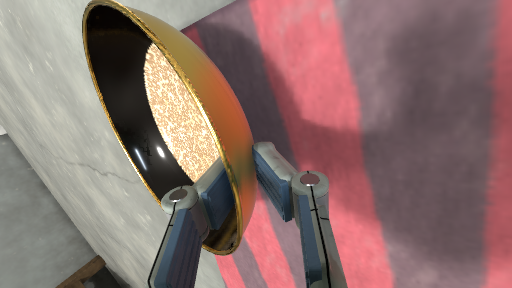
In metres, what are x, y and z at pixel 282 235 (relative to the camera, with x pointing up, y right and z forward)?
(-0.110, 0.032, 0.269)

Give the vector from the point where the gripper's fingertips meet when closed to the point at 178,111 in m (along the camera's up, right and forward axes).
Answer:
(0.044, -0.068, 0.081)

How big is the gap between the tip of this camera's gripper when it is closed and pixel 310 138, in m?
0.080

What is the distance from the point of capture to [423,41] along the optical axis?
0.396ft

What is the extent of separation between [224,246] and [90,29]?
0.602 ft

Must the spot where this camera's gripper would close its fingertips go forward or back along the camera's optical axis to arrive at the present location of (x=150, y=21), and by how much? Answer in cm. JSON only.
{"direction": "back", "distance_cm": 2.0}

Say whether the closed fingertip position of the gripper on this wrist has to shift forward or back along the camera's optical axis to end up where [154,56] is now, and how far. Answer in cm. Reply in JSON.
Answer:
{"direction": "forward", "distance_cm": 5.7}

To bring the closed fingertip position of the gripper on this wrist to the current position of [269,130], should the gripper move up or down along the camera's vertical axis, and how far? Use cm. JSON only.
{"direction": "up", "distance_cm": 2.7}

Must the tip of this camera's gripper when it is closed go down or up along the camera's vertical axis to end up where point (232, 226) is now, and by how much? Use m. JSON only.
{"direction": "down", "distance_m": 0.053}

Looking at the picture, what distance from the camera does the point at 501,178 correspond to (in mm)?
129

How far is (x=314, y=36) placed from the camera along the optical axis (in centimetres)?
14.9

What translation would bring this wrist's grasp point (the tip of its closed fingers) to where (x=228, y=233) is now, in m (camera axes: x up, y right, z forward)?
(-0.058, -0.019, 0.055)

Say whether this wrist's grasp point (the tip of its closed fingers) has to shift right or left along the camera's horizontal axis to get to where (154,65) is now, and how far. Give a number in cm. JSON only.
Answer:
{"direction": "left", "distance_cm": 8.4}

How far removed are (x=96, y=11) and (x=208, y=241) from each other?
184 mm

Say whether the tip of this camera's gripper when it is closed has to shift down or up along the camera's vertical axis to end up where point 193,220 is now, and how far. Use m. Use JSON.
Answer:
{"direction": "down", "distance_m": 0.018}

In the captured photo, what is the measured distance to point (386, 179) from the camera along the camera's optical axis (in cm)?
16.7

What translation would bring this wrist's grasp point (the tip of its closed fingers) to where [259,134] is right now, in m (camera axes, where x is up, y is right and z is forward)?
(0.023, 0.007, 0.090)

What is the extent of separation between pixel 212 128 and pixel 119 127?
185 millimetres

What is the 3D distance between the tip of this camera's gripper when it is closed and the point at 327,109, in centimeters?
8.1

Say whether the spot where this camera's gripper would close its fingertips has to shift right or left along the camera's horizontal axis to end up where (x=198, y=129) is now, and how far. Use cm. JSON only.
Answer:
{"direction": "left", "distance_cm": 4.7}
